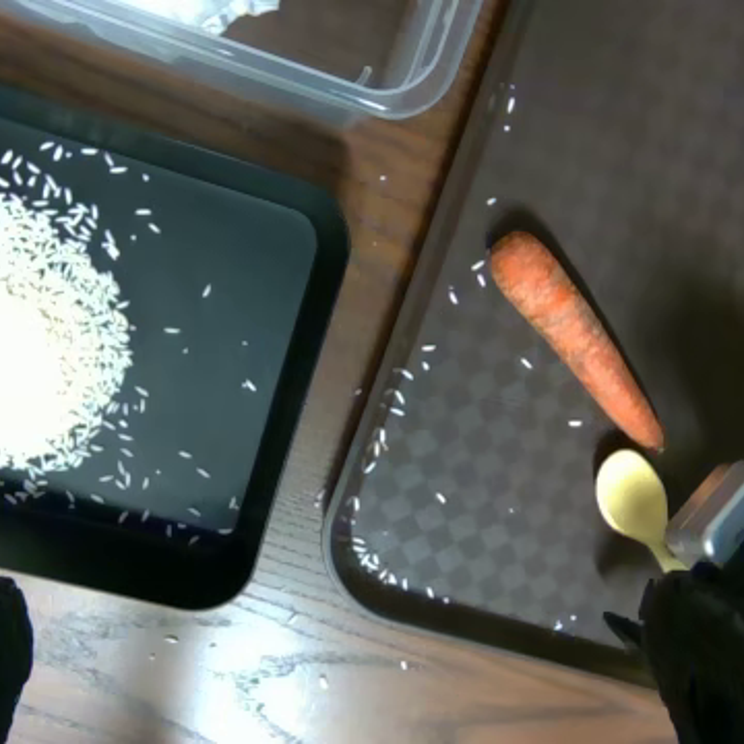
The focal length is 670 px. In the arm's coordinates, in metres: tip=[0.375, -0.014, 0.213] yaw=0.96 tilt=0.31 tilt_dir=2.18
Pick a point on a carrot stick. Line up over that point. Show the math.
Carrot stick: pixel (540, 290)
Spot straight below the gripper: (277, 368)
Gap right in the picture: about 0.114 m
Gap up in the picture: about 0.038 m
Picture right, in the arm's axes = (cos(yaw), sin(yaw)) = (cos(0.96), sin(0.96)) = (0.574, 0.819)
Picture up, in the arm's axes = (-sin(yaw), cos(yaw)) = (-0.819, 0.574)
Move = gap right * picture right + gap up * picture up = 0.114 * (0.574, 0.819) + 0.038 * (-0.819, 0.574) = (0.034, 0.115) m
Goal = tip + move = (0.375, -0.014) + (0.034, 0.115) = (0.409, 0.101) m
Distance to move = sqrt(0.034^2 + 0.115^2) = 0.120 m
Lined up to begin with (within 0.02 m)? 0.120 >= 0.02, so no
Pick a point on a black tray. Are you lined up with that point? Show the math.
Black tray: pixel (251, 238)
Spot straight below the gripper: (277, 368)
Gap right in the picture: about -0.012 m
Gap up in the picture: about 0.059 m
Picture right, in the arm's axes = (cos(yaw), sin(yaw)) = (cos(0.96), sin(0.96)) = (0.574, 0.819)
Picture up, in the arm's axes = (-sin(yaw), cos(yaw)) = (-0.819, 0.574)
Move = gap right * picture right + gap up * picture up = -0.012 * (0.574, 0.819) + 0.059 * (-0.819, 0.574) = (-0.055, 0.024) m
Goal = tip + move = (0.375, -0.014) + (-0.055, 0.024) = (0.320, 0.010) m
Distance to move = sqrt((-0.055)^2 + 0.024^2) = 0.060 m
Lined up (within 0.02 m)? 0.060 >= 0.02, so no
